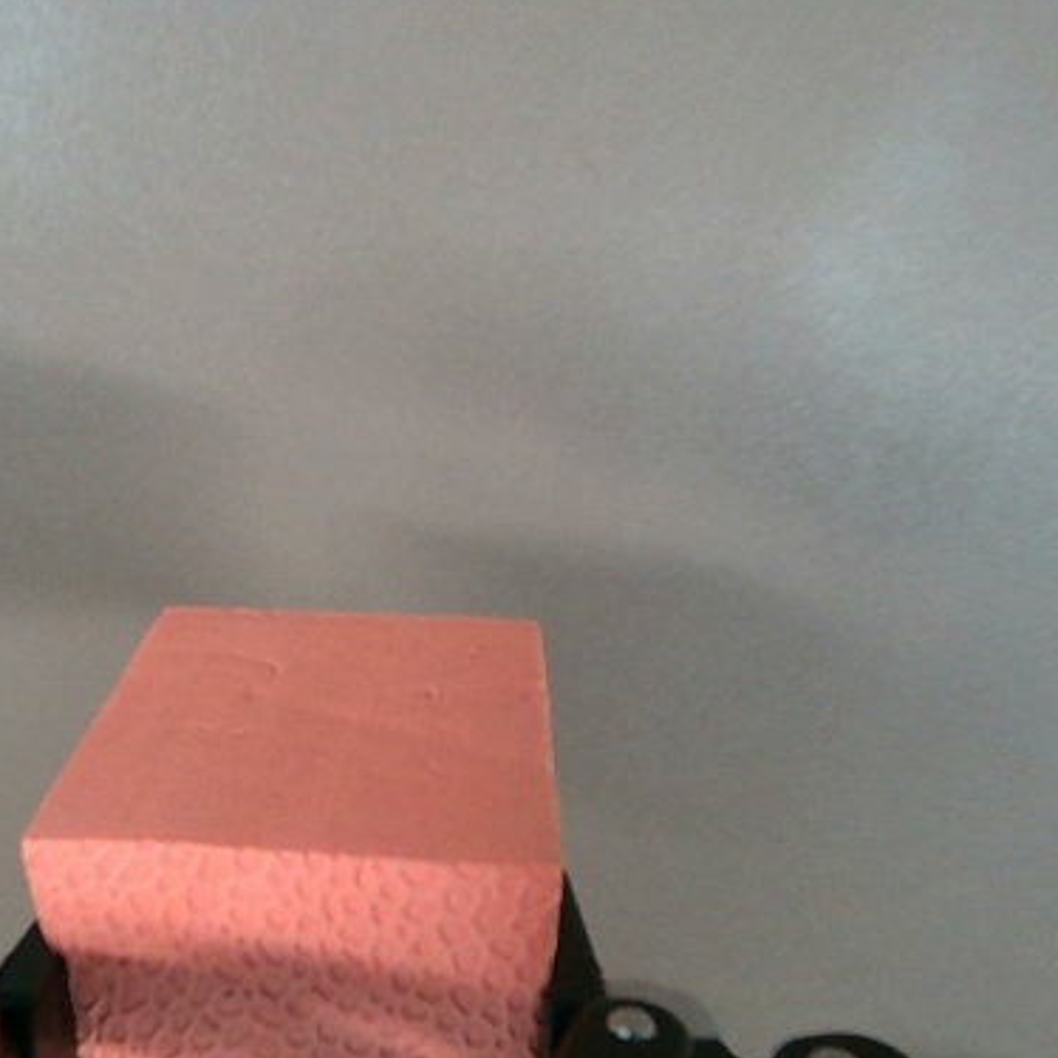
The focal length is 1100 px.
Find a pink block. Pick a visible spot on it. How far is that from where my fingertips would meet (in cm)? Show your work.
Where the fingertips would meet: pixel (319, 952), depth ~ 16.4 cm
Pink block: pixel (295, 844), depth ~ 12.2 cm
Forward = object depth - fingertip depth = 12.2 - 16.4 = -4.2 cm
Right of the fingertips ~ 0.0 cm
Down from the fingertips ~ -2.8 cm
Total distance = sqrt(forward**2 + right**2 + down**2) = sqrt((-4.2)**2 + 0.0**2 + (-2.8)**2) = 5.0 cm
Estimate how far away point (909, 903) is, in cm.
34.6
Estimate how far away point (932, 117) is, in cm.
27.4
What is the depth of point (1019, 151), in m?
0.28
